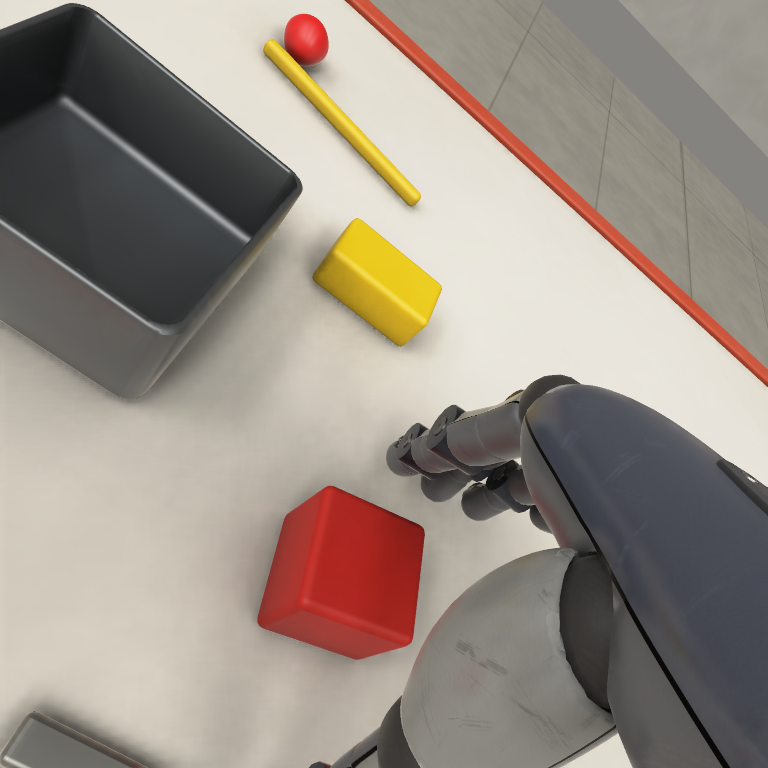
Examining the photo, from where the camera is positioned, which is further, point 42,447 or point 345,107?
point 345,107

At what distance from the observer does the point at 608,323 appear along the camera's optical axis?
0.426m

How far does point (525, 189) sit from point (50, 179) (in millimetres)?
327

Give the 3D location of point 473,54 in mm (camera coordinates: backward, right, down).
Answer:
(-2607, 378, -1392)

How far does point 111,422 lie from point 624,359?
1.085 feet

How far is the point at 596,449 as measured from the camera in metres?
0.108

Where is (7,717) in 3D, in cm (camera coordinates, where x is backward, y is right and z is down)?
(-15.0, -9.2, 8.1)

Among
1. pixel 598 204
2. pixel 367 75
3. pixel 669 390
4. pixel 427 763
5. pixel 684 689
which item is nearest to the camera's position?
pixel 684 689

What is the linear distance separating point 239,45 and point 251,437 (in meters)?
0.233

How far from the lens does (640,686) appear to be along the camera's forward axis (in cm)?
7.7

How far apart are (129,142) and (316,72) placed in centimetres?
15.9

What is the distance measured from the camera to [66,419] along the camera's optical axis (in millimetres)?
191

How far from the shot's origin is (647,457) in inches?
4.01

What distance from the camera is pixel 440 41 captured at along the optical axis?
2.476m

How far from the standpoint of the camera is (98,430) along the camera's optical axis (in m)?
0.195

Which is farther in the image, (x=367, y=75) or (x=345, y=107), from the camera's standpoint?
(x=367, y=75)

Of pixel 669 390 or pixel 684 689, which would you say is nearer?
pixel 684 689

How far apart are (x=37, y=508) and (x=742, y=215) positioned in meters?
4.484

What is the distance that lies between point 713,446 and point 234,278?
36.0 centimetres

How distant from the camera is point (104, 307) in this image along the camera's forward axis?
0.171m

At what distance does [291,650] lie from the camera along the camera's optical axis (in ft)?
0.646

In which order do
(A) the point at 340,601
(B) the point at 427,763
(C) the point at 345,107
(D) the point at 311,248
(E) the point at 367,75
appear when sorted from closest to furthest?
1. (B) the point at 427,763
2. (A) the point at 340,601
3. (D) the point at 311,248
4. (C) the point at 345,107
5. (E) the point at 367,75

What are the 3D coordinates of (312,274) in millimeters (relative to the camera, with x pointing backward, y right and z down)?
(-283, -33, -50)
